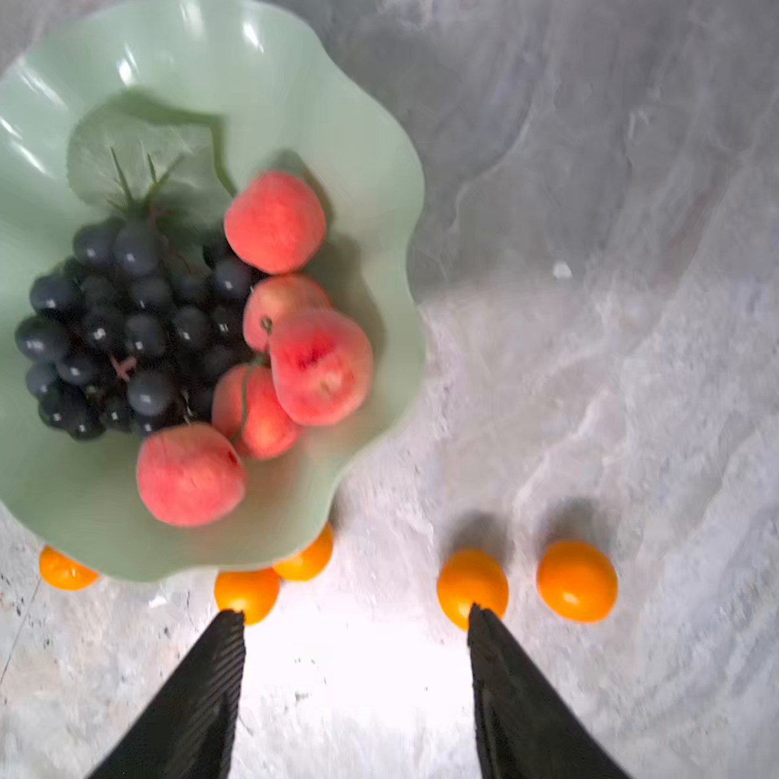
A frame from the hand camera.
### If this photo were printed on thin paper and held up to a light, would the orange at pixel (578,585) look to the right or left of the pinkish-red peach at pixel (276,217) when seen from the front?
Right.

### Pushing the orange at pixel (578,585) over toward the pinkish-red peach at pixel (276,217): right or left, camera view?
Left.

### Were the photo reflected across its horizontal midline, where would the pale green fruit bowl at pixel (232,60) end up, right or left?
Left.

